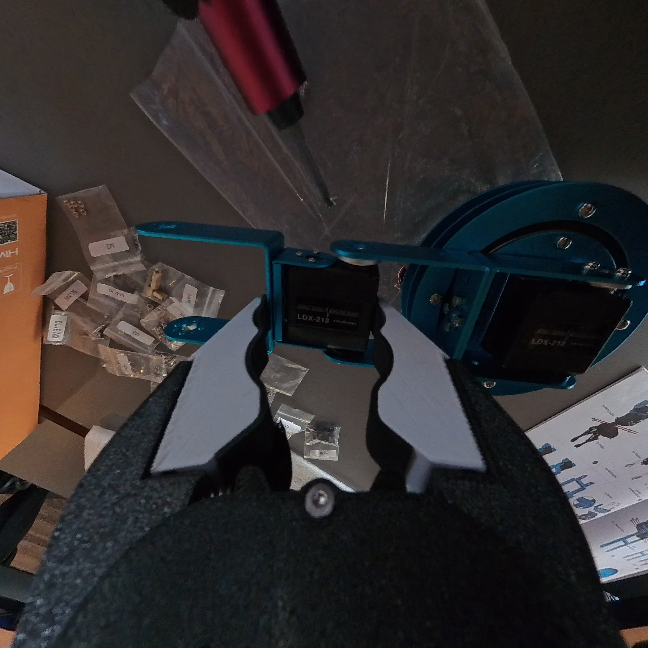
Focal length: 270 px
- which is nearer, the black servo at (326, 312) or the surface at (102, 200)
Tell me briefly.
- The black servo at (326, 312), it seems.
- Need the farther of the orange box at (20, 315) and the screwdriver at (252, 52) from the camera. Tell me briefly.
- The orange box lies farther out.
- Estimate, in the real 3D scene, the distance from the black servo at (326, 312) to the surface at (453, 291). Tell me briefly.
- Roughly 64 mm in a straight line.
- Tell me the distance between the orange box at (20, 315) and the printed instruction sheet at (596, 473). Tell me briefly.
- Straight line: 597 mm.
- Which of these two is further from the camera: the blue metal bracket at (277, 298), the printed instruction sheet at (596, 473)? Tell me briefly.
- The printed instruction sheet is more distant.
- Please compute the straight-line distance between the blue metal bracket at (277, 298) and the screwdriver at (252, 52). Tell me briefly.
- About 80 mm.
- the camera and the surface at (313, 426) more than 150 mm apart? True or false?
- True.
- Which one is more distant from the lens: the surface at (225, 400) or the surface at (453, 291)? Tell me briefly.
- It's the surface at (453, 291).
